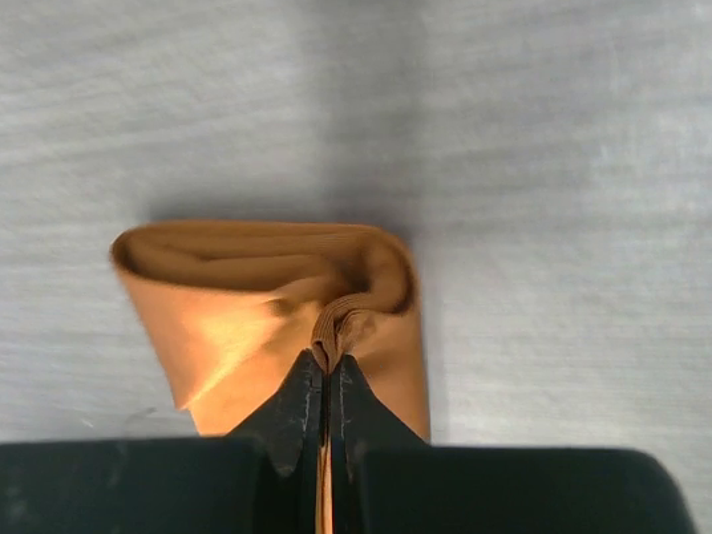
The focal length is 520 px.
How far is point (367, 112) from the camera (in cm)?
14.3
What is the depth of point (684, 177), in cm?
13.2
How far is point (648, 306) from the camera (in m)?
0.155
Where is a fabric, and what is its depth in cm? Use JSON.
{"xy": [233, 296], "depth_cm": 16.6}
